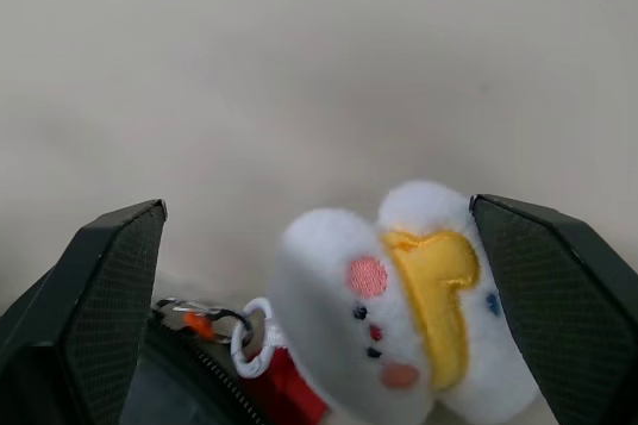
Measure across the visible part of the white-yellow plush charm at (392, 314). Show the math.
Actual size ≈ 5.0 cm
Edges: (356, 214), (428, 413)
Size in pixels = √((428 - 356)² + (413 - 214)²) = 212 px
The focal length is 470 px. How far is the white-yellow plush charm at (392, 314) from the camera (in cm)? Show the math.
Depth = focal length · actual size / size in pixels = 470 · 5.0 / 212 = 11.1 cm
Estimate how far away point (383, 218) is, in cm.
12.9
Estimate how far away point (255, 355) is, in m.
0.14
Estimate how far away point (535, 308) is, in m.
0.08
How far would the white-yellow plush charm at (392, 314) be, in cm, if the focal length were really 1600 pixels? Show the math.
Depth = focal length · actual size / size in pixels = 1600 · 5.0 / 212 = 37.7 cm
